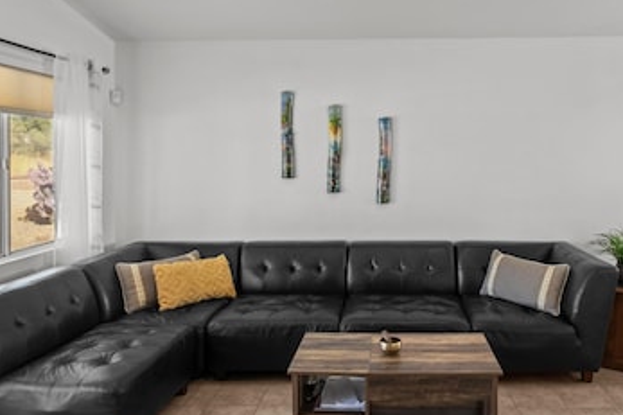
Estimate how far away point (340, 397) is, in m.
2.512
